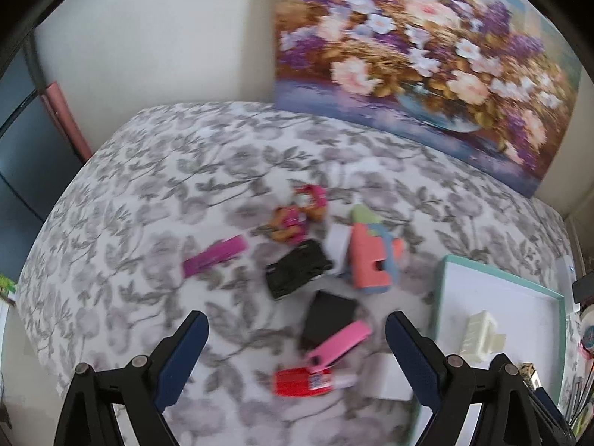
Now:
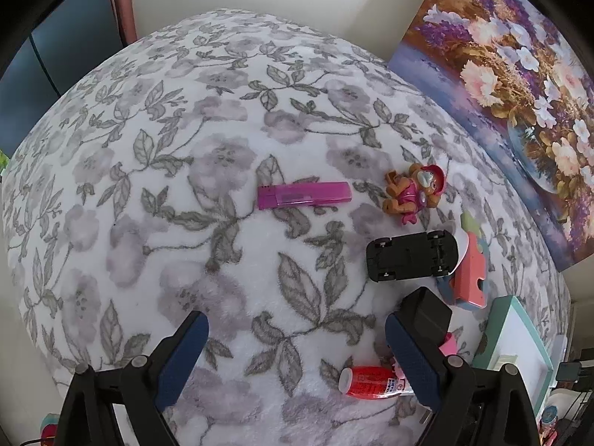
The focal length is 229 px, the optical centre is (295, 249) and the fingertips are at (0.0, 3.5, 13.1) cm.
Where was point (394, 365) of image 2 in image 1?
[320, 364]
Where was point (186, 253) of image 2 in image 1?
[152, 320]
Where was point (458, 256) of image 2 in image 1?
[327, 254]
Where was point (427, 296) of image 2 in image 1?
[321, 297]
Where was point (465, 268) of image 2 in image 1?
[354, 259]
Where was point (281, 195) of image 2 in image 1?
[197, 263]
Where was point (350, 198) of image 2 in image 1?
[245, 245]
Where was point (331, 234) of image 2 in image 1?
[238, 276]
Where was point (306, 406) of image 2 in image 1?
[256, 411]
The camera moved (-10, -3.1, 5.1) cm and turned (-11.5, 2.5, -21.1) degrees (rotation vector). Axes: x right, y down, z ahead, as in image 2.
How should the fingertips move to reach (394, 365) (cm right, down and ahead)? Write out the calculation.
In image 1: (320, 364)
Lens distortion: too large to triangulate
Depth ~ 15.8 cm
Right of the camera ~ 8.1 cm
Down from the camera ~ 9.5 cm
From the fingertips = (right, down, depth) - fingertips = (8.1, 9.5, 15.8) - (0.0, 3.5, 13.1) = (8.1, 6.0, 2.7) cm
If I closed now, would that point be between the fingertips? no
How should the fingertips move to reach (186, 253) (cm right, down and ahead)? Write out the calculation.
In image 1: (152, 320)
Lens distortion: too large to triangulate
Depth ~ 16.8 cm
Right of the camera ~ -8.6 cm
Down from the camera ~ 0.3 cm
From the fingertips = (right, down, depth) - fingertips = (-8.6, 0.3, 16.8) - (0.0, 3.5, 13.1) = (-8.6, -3.2, 3.7) cm
If I closed now, would that point be between the fingertips? no
